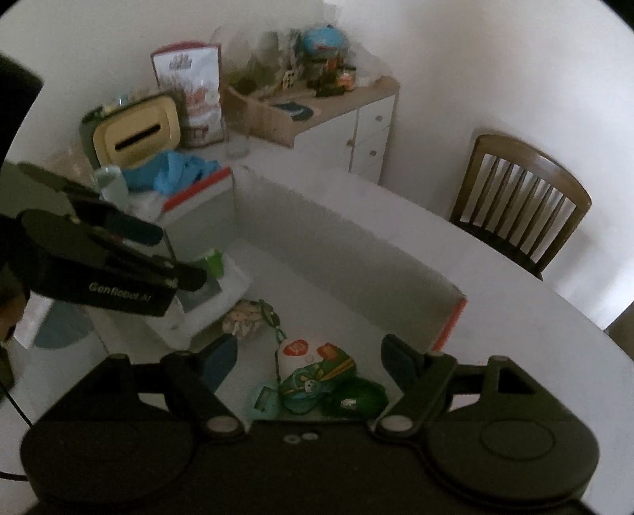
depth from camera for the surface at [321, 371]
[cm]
23.4 cm

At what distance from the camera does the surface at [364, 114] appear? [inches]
30.5 in

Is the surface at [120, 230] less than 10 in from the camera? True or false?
true

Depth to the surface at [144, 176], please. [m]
0.442 m

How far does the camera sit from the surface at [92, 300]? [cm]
9.8 cm

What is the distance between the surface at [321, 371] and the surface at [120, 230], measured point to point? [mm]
191 mm

